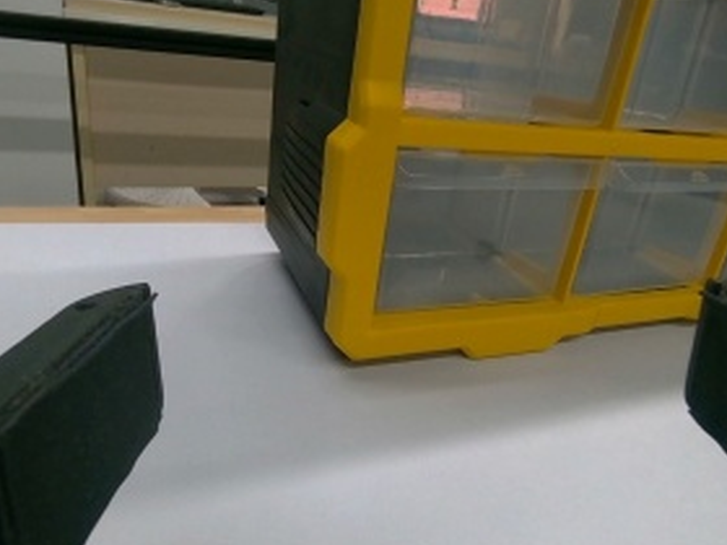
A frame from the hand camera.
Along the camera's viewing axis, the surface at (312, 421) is twenty-three centimetres out.
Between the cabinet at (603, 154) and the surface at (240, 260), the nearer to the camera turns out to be the cabinet at (603, 154).
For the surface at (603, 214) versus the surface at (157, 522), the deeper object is the surface at (603, 214).
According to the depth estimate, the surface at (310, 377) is twenty-six centimetres from the camera.
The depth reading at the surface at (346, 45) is twenty-three centimetres.
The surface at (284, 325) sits thirty centimetres from the camera.
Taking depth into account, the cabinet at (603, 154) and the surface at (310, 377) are eighteen centimetres apart.
